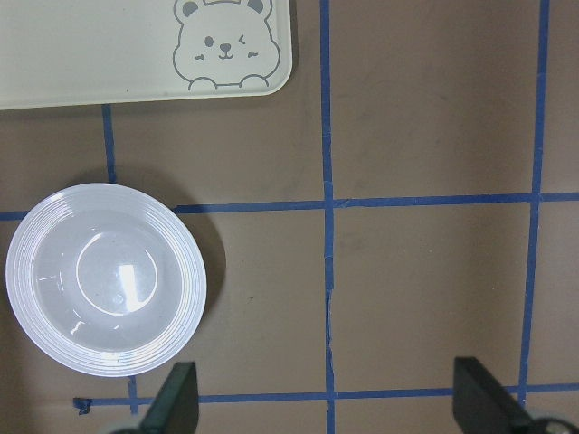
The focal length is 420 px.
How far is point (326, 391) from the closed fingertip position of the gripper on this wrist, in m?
0.393

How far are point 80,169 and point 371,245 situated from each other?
0.344 meters

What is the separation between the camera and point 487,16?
44.7 centimetres

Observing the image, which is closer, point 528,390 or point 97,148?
point 97,148

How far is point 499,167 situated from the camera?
473mm

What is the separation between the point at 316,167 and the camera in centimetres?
47.3

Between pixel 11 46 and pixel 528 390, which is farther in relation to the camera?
pixel 528 390

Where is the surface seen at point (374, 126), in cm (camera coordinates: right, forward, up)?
(8.8, 46.5, 9.8)

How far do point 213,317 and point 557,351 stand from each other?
42.3 centimetres

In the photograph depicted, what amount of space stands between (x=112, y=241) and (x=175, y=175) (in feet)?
0.347

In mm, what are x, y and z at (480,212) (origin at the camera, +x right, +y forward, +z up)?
(214, 481, 2)

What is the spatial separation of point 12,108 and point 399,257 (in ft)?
1.533

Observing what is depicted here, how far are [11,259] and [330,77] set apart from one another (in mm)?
406

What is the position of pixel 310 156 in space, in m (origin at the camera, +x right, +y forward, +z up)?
(0.018, 0.471, 0.065)

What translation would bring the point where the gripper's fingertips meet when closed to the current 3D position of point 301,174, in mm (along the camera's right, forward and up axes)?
(-3, 315, 106)

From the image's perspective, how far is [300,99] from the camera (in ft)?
1.511

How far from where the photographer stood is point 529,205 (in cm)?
48.0

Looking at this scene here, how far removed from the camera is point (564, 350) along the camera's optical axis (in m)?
0.509

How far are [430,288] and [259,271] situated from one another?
0.204 metres

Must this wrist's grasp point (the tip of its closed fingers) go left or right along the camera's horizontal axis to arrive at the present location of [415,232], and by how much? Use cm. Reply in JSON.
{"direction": "right", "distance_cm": 12.9}

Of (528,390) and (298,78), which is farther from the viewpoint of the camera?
(528,390)

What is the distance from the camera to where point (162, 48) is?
1.473 feet

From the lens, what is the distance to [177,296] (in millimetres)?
477

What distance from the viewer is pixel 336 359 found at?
0.511 m

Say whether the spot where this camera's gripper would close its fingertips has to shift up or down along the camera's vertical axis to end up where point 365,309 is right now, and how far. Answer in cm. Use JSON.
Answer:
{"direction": "down", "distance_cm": 5.4}
